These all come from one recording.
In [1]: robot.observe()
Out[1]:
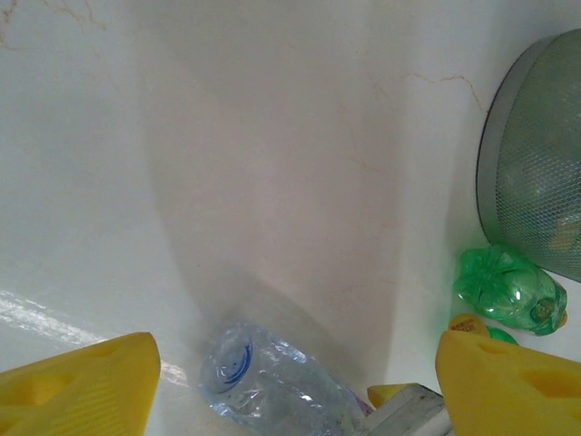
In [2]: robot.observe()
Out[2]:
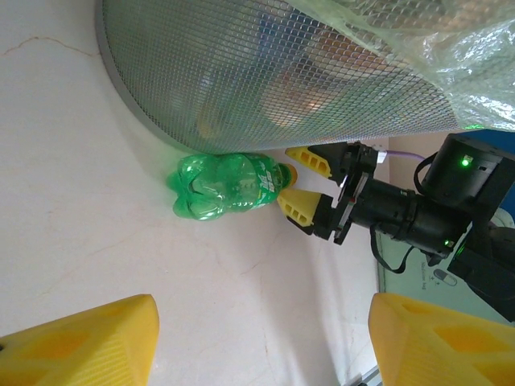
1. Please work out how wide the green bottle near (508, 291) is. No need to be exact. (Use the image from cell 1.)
The green bottle near (508, 291): about 2 in.
